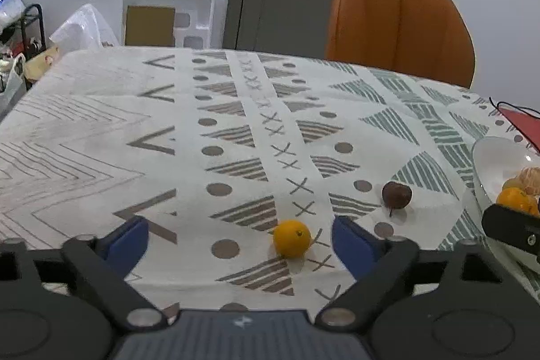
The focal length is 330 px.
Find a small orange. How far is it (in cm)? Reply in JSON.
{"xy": [291, 238], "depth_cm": 20.4}
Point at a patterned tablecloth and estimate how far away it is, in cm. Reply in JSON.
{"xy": [76, 130], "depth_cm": 28.4}
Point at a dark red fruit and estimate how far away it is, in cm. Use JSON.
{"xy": [396, 194], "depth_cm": 25.2}
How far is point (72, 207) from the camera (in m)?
0.21
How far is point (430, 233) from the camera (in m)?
0.24
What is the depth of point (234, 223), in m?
0.22
